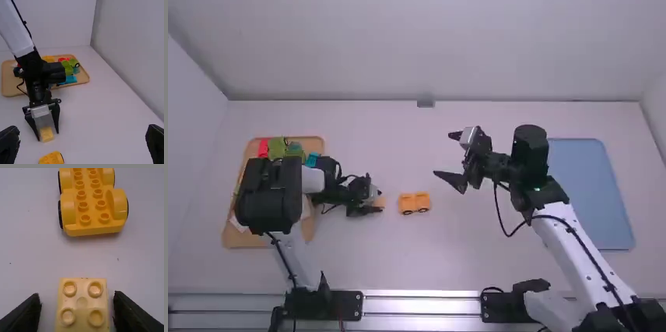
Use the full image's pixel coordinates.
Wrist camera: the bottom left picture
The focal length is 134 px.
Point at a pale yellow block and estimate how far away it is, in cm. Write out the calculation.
Location: (81, 315)
Edges: (57, 304), (108, 304)
Apparent size = 108 - 57 = 51 px
Real size ~ 3.1 cm
Depth = focal length * real size / apparent size = 134 * 3.1 / 51 = 8.1 cm
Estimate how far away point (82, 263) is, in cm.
11.7
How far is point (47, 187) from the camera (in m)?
0.170
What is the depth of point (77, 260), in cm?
11.8
